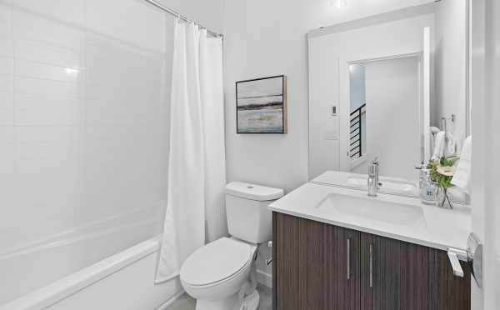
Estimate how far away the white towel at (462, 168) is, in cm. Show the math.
Edge pixels: (469, 135), (465, 193)
Physical size ≈ 23.6 cm
Size in pixels = √((469 − 465)² + (193 − 135)²) = 58 px
Focal length ≈ 240 px
Depth = focal length × physical size / size in pixels = 240 × 23.6 / 58 = 97.7 cm
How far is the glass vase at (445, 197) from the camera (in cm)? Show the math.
Edge pixels: (445, 186), (445, 207)
Physical size ≈ 10.9 cm
Size in pixels = 207 − 186 = 21 px
Depth = focal length × physical size / size in pixels = 240 × 10.9 / 21 = 124.6 cm
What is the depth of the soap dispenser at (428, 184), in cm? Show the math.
Edge pixels: (428, 168), (427, 203)
Physical size ≈ 18.9 cm
Size in pixels = √((428 − 427)² + (203 − 168)²) = 35 px
Depth = focal length × physical size / size in pixels = 240 × 18.9 / 35 = 129.6 cm
